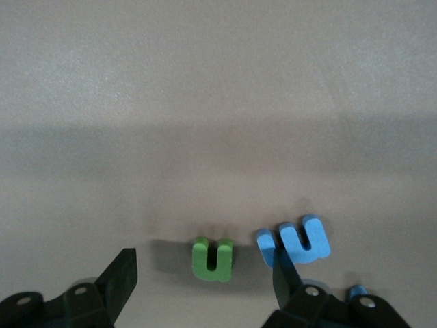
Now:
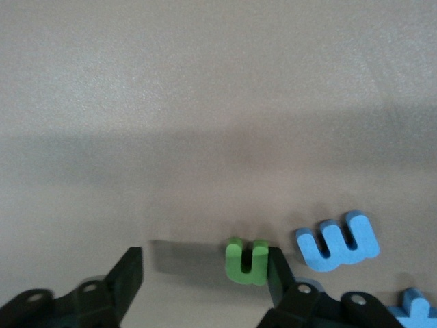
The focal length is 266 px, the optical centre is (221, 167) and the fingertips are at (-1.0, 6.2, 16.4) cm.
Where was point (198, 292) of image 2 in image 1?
[164, 287]
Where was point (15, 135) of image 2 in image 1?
out of view
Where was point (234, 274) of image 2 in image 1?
[200, 271]
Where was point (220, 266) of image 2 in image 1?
[185, 264]
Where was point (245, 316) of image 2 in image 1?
[208, 311]
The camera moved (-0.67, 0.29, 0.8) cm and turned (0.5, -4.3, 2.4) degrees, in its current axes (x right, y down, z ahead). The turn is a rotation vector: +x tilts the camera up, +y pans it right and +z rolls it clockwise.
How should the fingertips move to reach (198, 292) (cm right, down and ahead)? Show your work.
Match in image 1: (164, 287)
Lens distortion: small
Corrected for the turn = (164, 287) rotated by (-0.5, 4.3, -2.4) degrees = (189, 290)
Disparity in x = 189 − 198 = -9 px, too small to triangulate
Depth ≈ 16.2 cm
Right of the camera = (x − centre x) × depth ÷ focal length = (198 − 221) × 16.2 ÷ 266 = -1.4 cm
Down from the camera = (y − centre y) × depth ÷ focal length = (292 − 167) × 16.2 ÷ 266 = 7.6 cm
Offset = (right, down, depth) − fingertips = (-1.4, 7.6, 16.2) − (-1.0, 6.2, 16.4) = (-0.4, 1.4, -0.2) cm
Between the fingers? maybe
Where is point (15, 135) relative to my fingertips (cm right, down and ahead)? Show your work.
Match in image 1: out of view, so can't triangulate
Depth ≈ 15.9 cm
Right of the camera = (x − centre x) × depth ÷ focal length = (15 − 221) × 15.9 ÷ 266 = -12.3 cm
Down from the camera = (y − centre y) × depth ÷ focal length = (135 − 167) × 15.9 ÷ 266 = -1.9 cm
Offset = (right, down, depth) − fingertips = (-12.3, -1.9, 15.9) − (-1.0, 6.2, 16.4) = (-11.3, -8.1, -0.5) cm
Between the fingers? no
